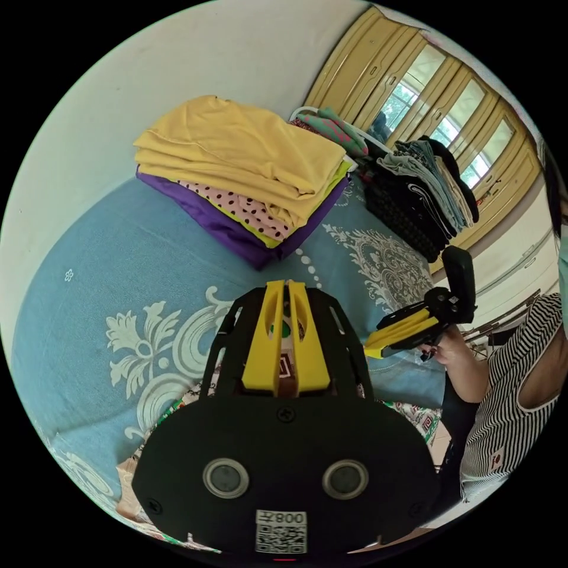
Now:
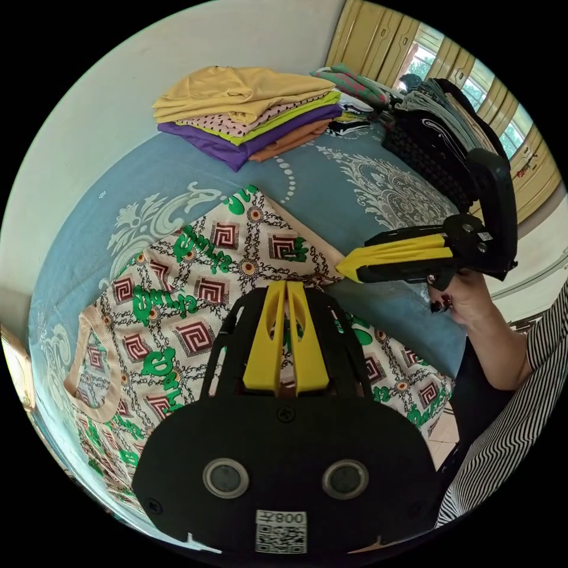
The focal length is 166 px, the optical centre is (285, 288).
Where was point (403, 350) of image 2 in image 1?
[411, 407]
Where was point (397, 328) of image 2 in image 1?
[405, 393]
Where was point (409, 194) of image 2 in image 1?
[397, 266]
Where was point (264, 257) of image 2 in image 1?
hidden
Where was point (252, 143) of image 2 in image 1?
[288, 246]
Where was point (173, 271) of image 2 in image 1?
hidden
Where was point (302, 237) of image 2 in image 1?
hidden
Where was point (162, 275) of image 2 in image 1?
hidden
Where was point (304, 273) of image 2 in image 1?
hidden
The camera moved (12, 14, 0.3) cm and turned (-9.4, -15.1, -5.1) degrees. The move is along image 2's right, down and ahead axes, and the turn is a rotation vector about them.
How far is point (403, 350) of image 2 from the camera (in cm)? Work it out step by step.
Match in image 1: (411, 407)
Lens distortion: too large to triangulate
Estimated depth ≈ 18.0 cm
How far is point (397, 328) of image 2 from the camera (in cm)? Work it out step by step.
Match in image 1: (405, 393)
Lens distortion: too large to triangulate
Estimated depth ≈ 19.7 cm
